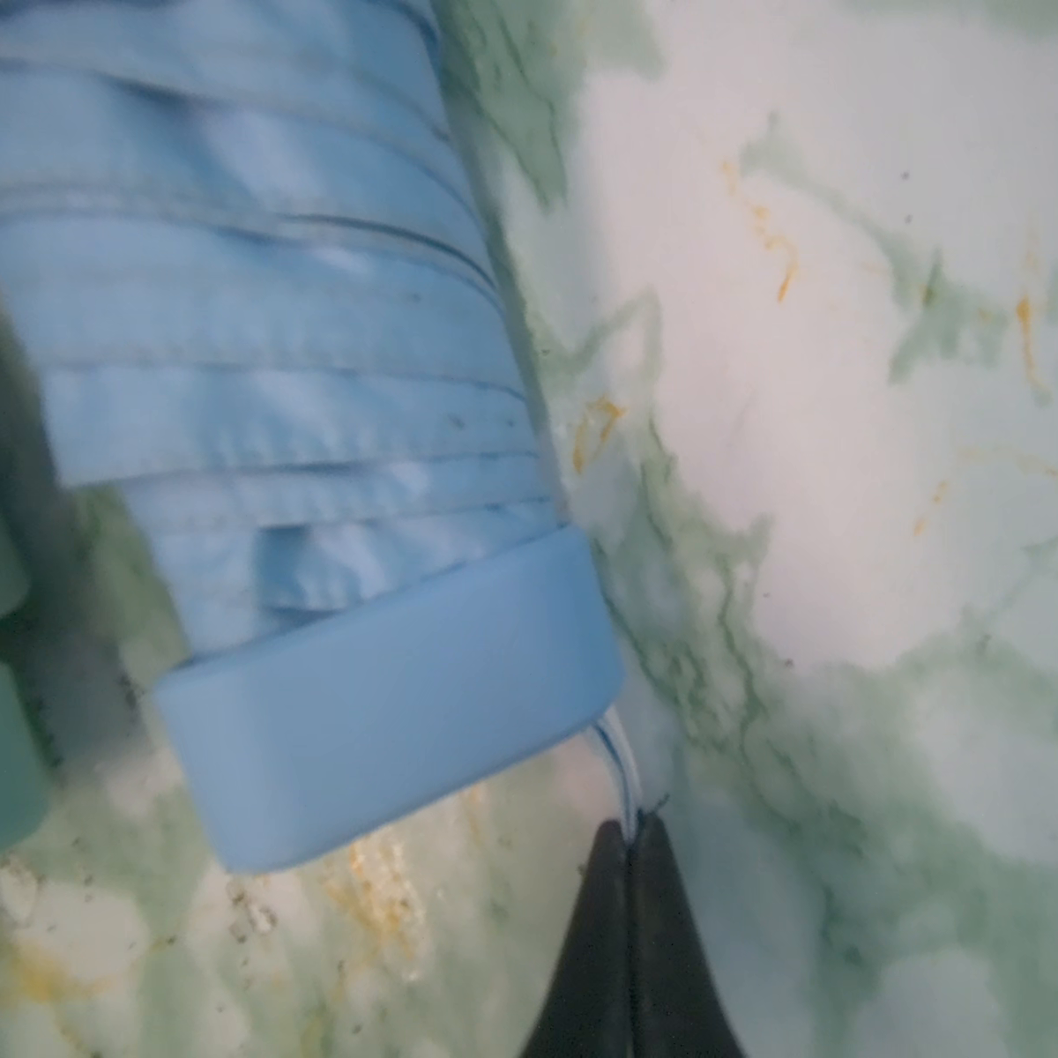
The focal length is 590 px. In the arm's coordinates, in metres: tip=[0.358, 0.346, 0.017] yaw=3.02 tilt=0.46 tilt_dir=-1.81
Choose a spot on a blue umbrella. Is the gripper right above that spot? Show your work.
Blue umbrella: at (242, 368)
Spot straight below the gripper: (611, 855)
Gap right in the picture ≈ -0.040 m
Gap up in the picture ≈ 0.065 m
Picture right, in the arm's axes = (cos(yaw), sin(yaw)) = (cos(3.02), sin(3.02)) = (-0.993, 0.121)
Picture up, in the arm's axes = (-sin(yaw), cos(yaw)) = (-0.121, -0.993)
Move = gap right × picture right + gap up × picture up = -0.040 × (-0.993, 0.121) + 0.065 × (-0.121, -0.993) = (0.032, -0.069) m
Goal = tip + move = (0.358, 0.346) + (0.032, -0.069) = (0.390, 0.277) m
Length of the move = √(0.032² + (-0.069)²) = 0.076 m
Lined up (within 0.02 m)? 0.076 ≥ 0.02, so no
